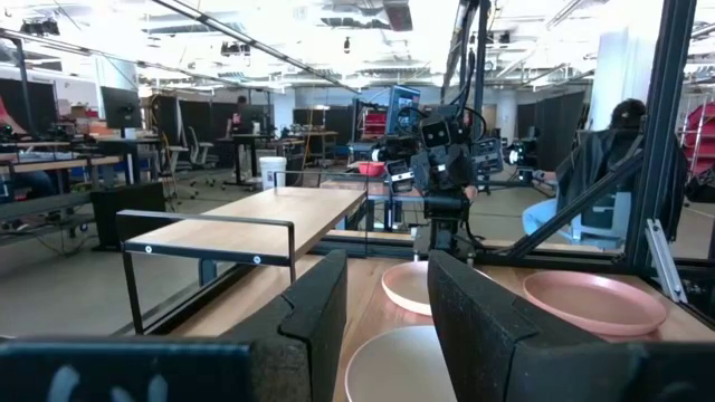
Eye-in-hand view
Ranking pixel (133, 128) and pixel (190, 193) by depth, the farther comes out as pixel (190, 193).
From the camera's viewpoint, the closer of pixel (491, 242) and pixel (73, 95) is pixel (491, 242).
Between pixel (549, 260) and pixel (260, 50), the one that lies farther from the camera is pixel (260, 50).
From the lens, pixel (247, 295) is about 2.0 feet away.
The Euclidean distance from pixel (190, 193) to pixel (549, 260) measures 15.6 feet.
